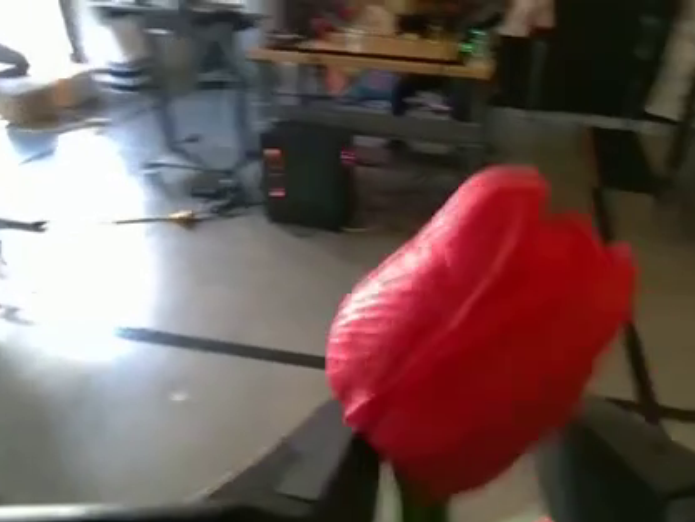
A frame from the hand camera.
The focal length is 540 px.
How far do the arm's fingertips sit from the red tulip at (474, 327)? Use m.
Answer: Around 0.041 m, I'd say.
